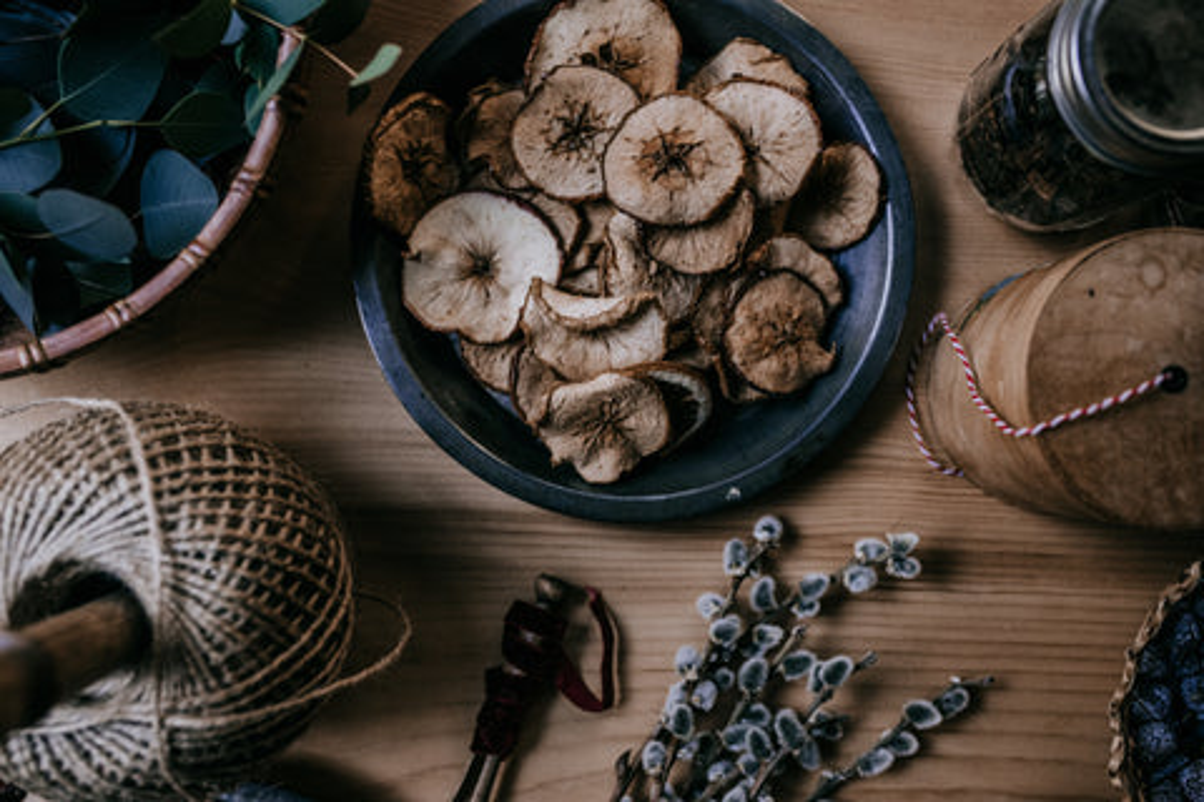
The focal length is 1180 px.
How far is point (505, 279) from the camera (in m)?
0.492
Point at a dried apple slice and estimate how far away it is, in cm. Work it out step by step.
Location: (477, 264)
Opposite edges: (412, 312), (543, 216)
Apparent span = √((543 - 412)² + (312 - 216)²) = 162 px
True span ≈ 6.7 cm
Depth = focal length × true span / apparent span = 1180 × 6.7 / 162 = 48.8 cm
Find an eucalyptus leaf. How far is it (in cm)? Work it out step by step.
Location: (174, 204)
Opposite edges: (166, 259), (179, 154)
Apparent span = √((179 - 166)² + (259 - 154)²) = 106 px
True span ≈ 3.9 cm
Depth = focal length × true span / apparent span = 1180 × 3.9 / 106 = 43.4 cm
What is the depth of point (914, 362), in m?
0.496
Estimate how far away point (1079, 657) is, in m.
0.508
